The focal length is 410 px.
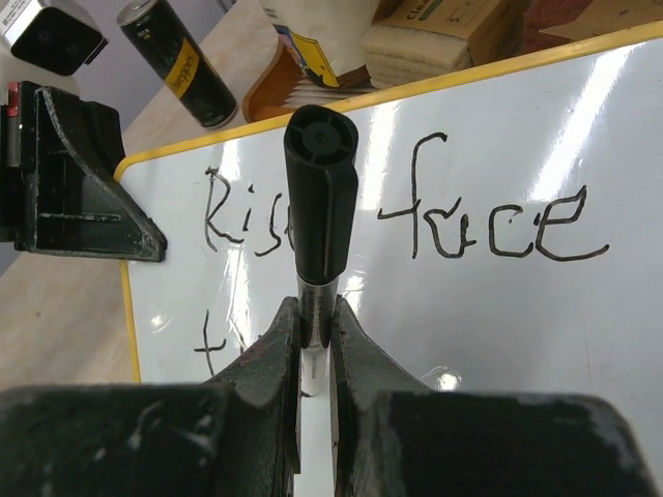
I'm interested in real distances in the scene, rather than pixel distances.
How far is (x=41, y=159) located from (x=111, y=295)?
8.80 inches

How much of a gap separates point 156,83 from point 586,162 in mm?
709

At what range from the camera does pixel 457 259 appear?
16.7 centimetres

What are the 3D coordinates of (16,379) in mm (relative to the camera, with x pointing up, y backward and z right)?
(-133, -418, -329)

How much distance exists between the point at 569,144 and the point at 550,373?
8.8 cm

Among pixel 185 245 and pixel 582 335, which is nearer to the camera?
pixel 582 335

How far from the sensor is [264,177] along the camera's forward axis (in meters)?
0.20

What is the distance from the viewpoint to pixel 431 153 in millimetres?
165

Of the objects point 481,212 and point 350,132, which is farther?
point 481,212

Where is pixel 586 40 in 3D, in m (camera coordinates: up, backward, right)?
(0.074, -0.141, 0.090)

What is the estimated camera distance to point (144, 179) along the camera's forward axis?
23.3 centimetres

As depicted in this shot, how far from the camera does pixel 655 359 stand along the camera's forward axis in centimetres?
14.6

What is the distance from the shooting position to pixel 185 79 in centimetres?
44.9

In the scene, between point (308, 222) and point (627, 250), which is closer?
point (308, 222)

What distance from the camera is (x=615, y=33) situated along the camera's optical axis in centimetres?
13.8

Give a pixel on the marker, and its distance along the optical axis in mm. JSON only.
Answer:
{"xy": [320, 186], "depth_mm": 72}

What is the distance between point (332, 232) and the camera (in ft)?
0.28

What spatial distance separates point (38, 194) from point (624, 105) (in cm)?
28.9
